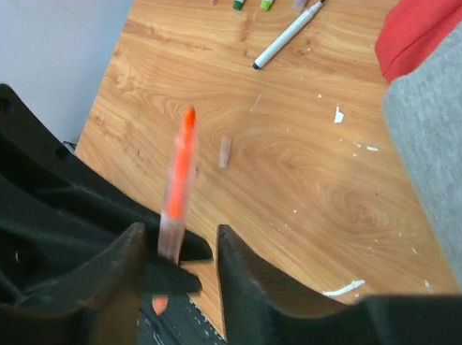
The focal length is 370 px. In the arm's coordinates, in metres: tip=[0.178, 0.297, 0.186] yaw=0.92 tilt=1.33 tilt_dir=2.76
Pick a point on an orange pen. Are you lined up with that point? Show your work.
Orange pen: at (181, 176)
Spot straight below the gripper: (168, 231)
Offset right in the picture ≈ 0.018 m
Offset up in the picture ≈ 0.016 m
Picture right, in the arm's axes = (cos(yaw), sin(yaw)) = (cos(0.92), sin(0.92)) = (0.606, 0.796)
Picture up, in the arm's axes = (-sin(yaw), cos(yaw)) = (-0.796, 0.606)
Move = offset right · picture right + offset up · picture up = 0.018 · (0.606, 0.796) + 0.016 · (-0.796, 0.606) = (-0.002, 0.024) m
Goal = tip + move = (0.178, 0.297) + (-0.002, 0.024) = (0.176, 0.321) m
Length of the move = √((-0.002)² + 0.024²) = 0.024 m
Lined up (within 0.02 m)? 0.024 ≥ 0.02, so no
